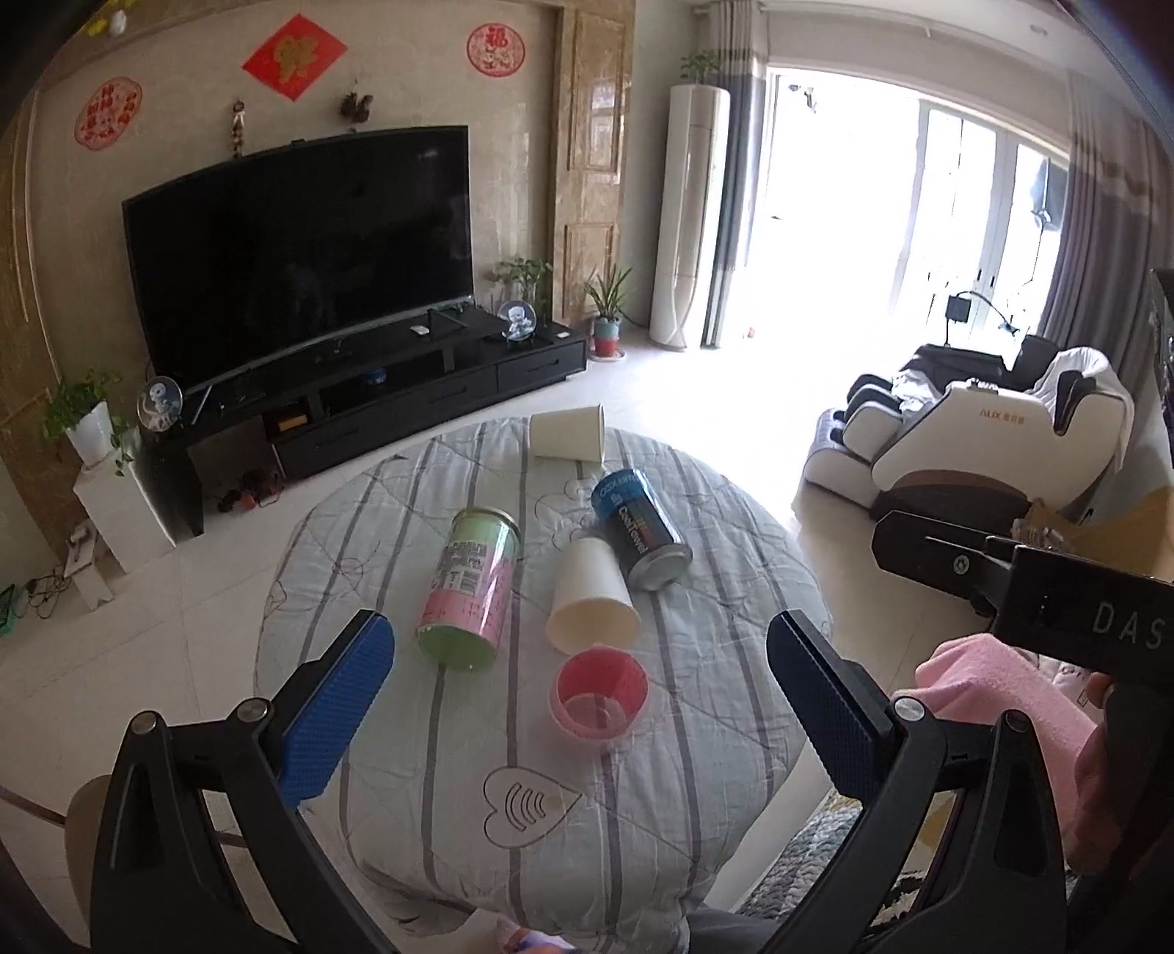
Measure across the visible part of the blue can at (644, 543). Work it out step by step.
Physical size ≈ 12.4 cm
Edges: (603, 476), (669, 583)
Size in the image = √((669 − 603)² + (583 − 476)²) = 126 px
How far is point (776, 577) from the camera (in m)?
0.426
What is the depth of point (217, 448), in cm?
154.0
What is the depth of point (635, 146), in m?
2.119
